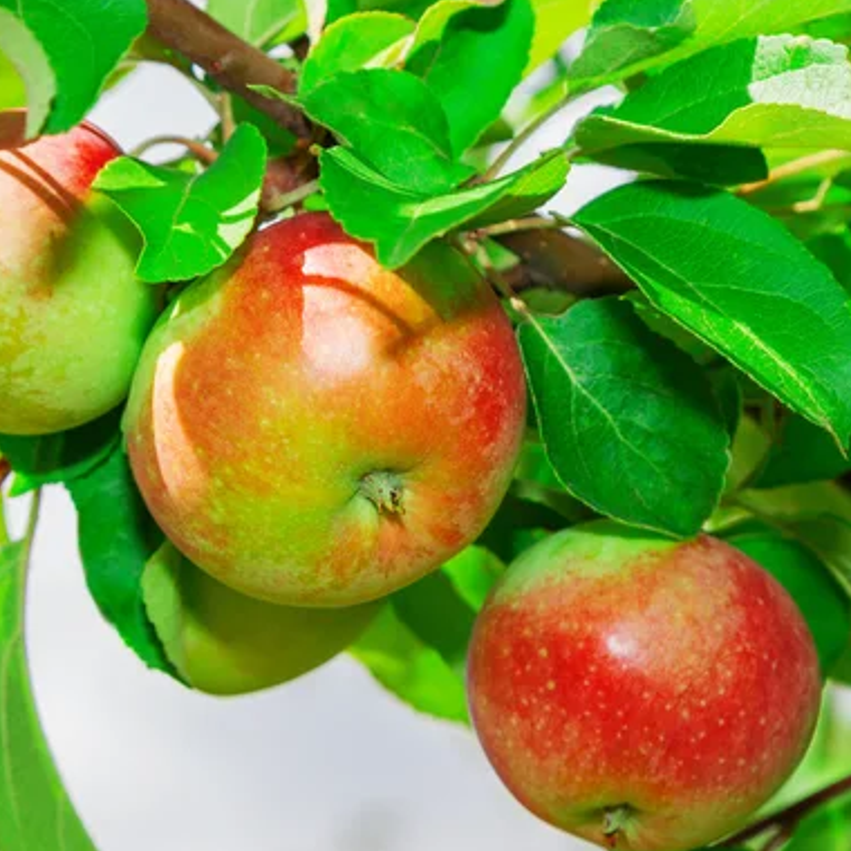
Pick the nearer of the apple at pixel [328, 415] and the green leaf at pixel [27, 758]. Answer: the apple
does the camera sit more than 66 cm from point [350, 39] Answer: no
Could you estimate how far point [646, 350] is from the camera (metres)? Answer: 0.473 m
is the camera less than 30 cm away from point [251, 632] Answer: no
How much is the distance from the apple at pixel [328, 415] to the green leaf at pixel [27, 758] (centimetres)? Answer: 14.5 cm
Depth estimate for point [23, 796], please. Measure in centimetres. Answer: 55.6 cm
